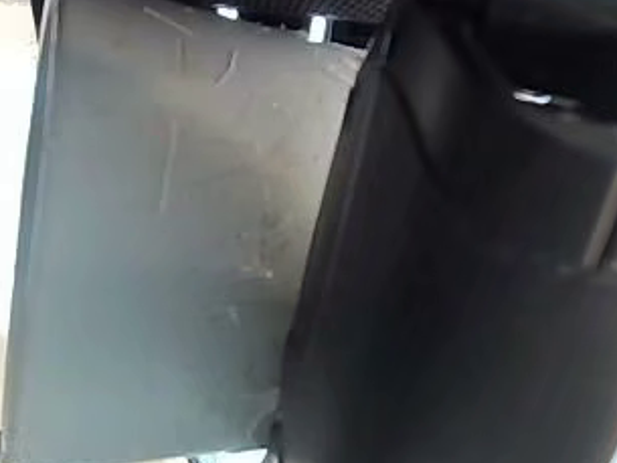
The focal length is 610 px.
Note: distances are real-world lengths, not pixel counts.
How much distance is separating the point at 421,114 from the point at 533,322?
20mm

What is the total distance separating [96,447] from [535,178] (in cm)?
6.9

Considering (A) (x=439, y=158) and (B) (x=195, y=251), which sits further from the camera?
(B) (x=195, y=251)

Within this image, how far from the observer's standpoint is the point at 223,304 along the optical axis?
86 millimetres

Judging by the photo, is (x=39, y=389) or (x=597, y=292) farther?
(x=39, y=389)

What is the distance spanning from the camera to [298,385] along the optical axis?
0.079 m

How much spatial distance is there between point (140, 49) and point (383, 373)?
47 millimetres

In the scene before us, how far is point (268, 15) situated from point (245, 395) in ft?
0.175

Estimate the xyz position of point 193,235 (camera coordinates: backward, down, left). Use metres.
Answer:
(-0.082, 0.001, 0.016)

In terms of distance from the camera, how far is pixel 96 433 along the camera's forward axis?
87 millimetres

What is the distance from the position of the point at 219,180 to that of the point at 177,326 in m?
0.021

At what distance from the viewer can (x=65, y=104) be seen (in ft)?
0.236

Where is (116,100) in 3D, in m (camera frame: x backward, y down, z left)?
(-0.074, -0.016, 0.024)

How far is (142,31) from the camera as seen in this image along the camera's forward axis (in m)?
0.073

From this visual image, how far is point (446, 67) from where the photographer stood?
5.0 cm

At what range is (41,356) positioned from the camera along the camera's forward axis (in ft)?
0.264

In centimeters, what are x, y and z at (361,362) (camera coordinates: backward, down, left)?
(-6.5, 1.3, -0.5)

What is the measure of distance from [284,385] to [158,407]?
0.058 ft

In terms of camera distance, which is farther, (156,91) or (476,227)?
(156,91)

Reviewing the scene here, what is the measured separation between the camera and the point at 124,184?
0.253 ft

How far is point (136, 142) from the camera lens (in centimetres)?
7.6
